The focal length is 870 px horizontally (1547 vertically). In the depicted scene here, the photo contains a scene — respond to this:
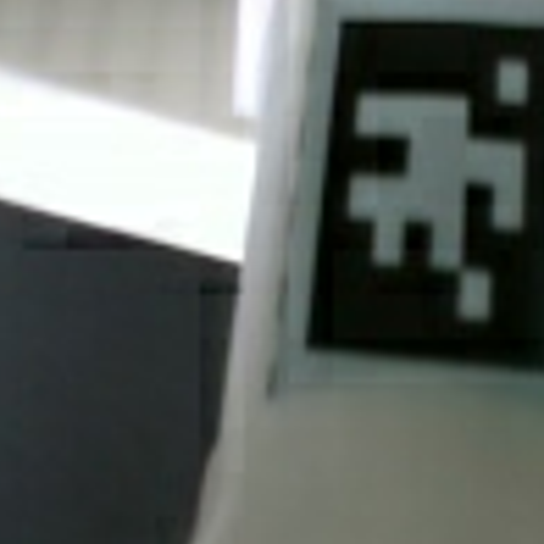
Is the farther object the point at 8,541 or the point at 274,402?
the point at 8,541

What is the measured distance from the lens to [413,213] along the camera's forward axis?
7.4 centimetres

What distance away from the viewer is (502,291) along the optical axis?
0.229ft

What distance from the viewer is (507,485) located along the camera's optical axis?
0.204 feet

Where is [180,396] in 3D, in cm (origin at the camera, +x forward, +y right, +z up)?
(26.0, -2.6, -2.0)

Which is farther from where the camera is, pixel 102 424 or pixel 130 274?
pixel 102 424

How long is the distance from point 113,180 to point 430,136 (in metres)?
0.115

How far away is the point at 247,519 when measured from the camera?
0.216 feet

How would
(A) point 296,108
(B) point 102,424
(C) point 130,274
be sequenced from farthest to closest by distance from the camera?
(B) point 102,424 → (C) point 130,274 → (A) point 296,108

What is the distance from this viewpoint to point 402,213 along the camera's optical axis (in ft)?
0.242

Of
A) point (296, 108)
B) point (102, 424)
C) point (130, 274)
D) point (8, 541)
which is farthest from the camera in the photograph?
point (8, 541)

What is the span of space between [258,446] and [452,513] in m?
0.016

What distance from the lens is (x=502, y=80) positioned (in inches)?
2.98

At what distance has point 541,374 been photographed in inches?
2.63

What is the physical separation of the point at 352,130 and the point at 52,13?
0.391 feet

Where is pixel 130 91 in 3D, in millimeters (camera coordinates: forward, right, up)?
(175, -27, 20)

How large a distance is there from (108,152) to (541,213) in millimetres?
120

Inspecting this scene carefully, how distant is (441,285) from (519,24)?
1.7 cm

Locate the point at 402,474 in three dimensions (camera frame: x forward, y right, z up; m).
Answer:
(0.064, 0.010, -0.008)

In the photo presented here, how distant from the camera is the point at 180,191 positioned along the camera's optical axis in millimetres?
181

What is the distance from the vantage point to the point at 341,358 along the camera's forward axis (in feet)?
0.230

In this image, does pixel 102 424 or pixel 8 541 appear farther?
pixel 8 541
